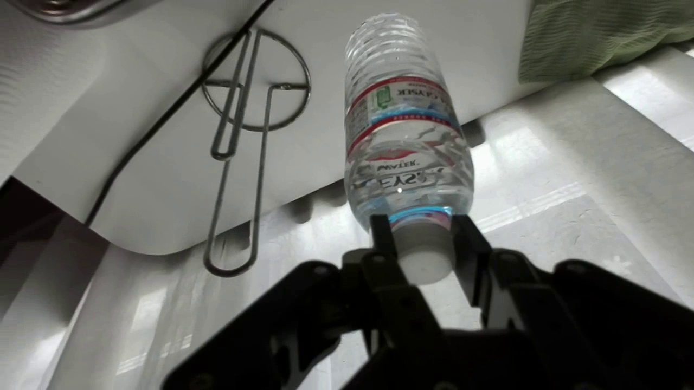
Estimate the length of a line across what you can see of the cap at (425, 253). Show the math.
Real span ≈ 2.5 cm
Edges: (420, 223), (431, 283)
Span in pixels = √((431 − 420)² + (283 − 223)²) = 61 px
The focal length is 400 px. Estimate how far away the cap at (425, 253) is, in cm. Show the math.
Distance = focal length × real span ÷ span in pixels = 400 × 2.5 ÷ 61 = 16.4 cm
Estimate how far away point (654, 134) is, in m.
0.387
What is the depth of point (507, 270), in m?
0.120
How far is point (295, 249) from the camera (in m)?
0.566
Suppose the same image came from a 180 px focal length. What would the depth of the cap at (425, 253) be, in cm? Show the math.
Distance = focal length × real span ÷ span in pixels = 180 × 2.5 ÷ 61 = 7.4 cm
